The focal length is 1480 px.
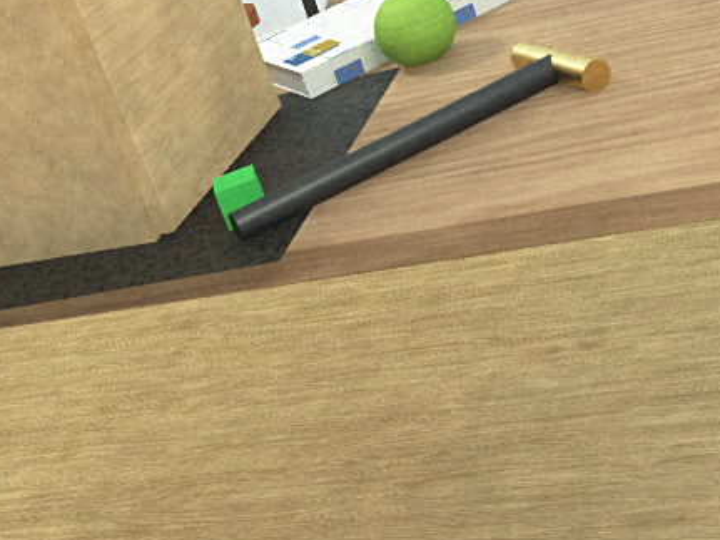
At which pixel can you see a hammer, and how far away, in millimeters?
(425, 132), 1161 millimeters

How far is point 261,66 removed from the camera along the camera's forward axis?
1365mm

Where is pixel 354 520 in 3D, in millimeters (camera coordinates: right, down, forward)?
(-8, 385, 2286)

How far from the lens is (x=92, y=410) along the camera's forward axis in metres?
2.912

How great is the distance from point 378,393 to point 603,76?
1.496m

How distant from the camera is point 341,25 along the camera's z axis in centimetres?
147.4

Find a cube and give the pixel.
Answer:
(236, 189)

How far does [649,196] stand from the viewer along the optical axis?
986mm

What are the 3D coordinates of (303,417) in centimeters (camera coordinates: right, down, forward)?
(-10.0, 26.0, 261.8)

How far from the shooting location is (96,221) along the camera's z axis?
3.956 feet

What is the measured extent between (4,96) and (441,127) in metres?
0.349

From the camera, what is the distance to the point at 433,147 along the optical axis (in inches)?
46.38

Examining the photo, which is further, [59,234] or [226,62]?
[226,62]

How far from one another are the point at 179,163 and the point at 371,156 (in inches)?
6.76

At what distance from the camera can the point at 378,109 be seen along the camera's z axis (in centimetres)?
130.2

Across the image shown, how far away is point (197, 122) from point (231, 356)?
1699 mm

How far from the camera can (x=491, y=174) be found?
3.584 ft
